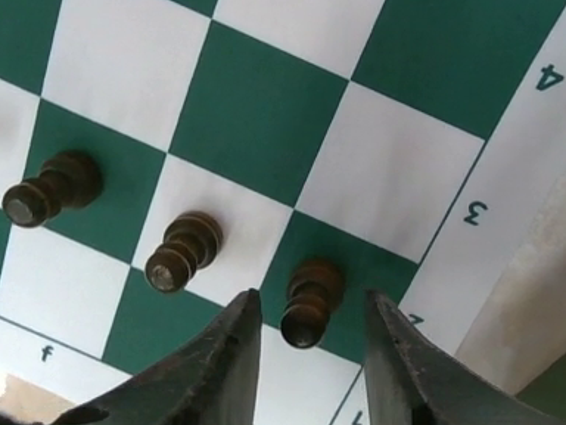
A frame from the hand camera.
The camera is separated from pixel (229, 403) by 0.10 m.
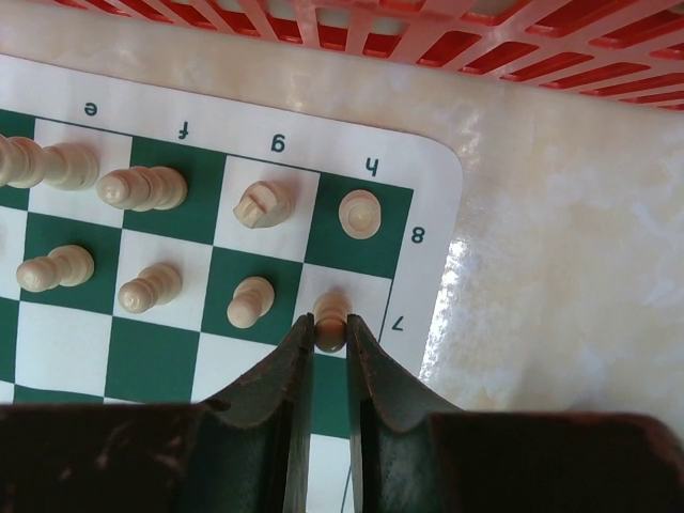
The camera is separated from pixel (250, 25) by 0.13 m.
